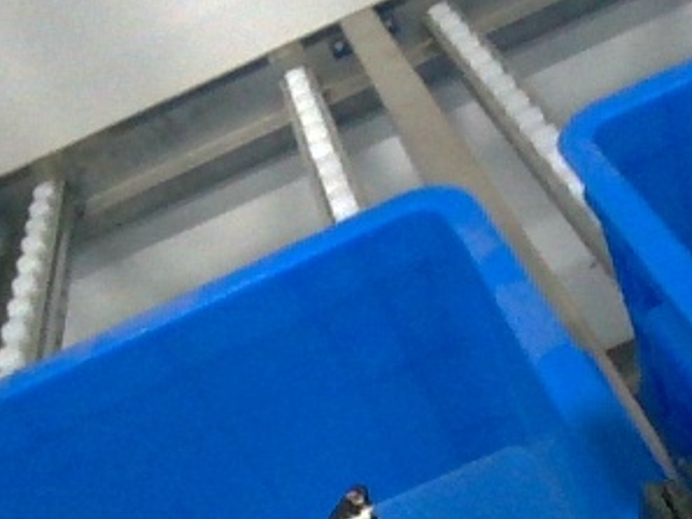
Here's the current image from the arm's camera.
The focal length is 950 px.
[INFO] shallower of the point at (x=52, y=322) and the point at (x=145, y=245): The point at (x=52, y=322).
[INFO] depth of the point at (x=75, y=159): 104.3cm.
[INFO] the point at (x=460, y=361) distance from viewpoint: 43.1cm.
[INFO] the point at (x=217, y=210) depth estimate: 107.2cm.
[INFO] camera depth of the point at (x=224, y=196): 106.5cm.
